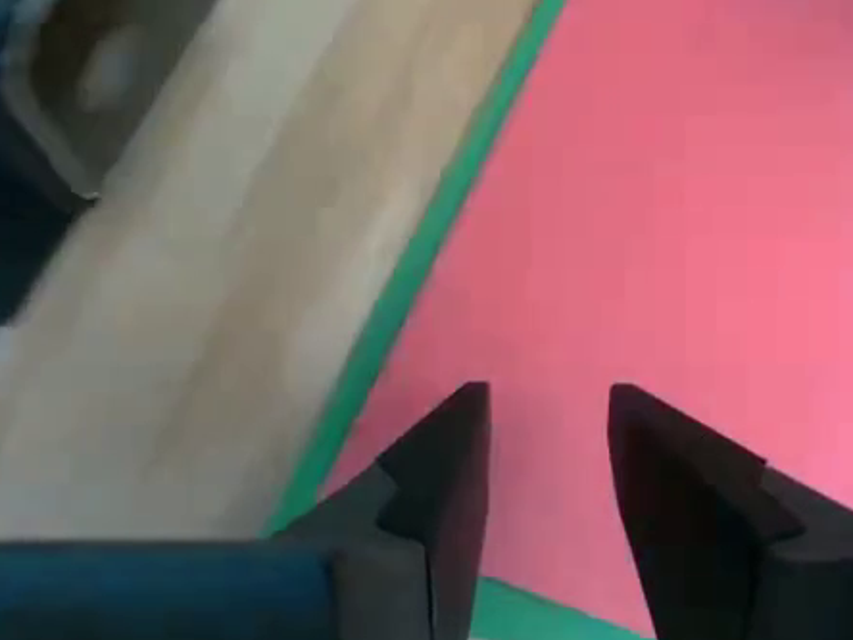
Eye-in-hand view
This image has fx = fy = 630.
In the image from the wrist camera, what shift lines the gripper up on the pink sheet seen at (759, 239) (millimetres)? Answer: Right 57 millimeters, up 16 millimeters.
what's the forward distance to the pink sheet seen at (759, 239) from the fingertips along the approach axis
Give it in millimetres. Answer: 64 millimeters.
